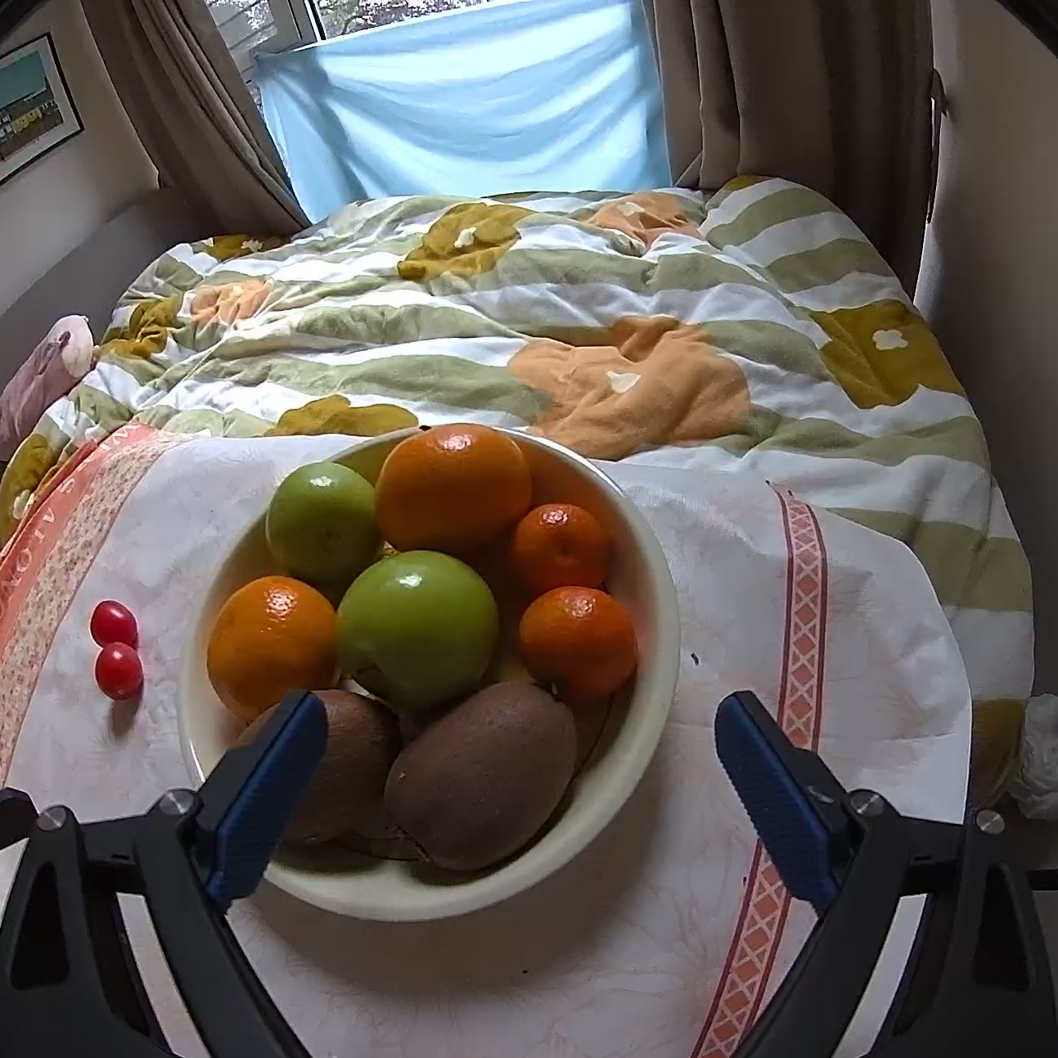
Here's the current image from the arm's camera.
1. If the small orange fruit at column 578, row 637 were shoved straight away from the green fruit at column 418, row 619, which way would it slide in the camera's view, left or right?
Right
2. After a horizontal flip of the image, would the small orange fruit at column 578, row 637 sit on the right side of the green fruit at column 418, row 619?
No
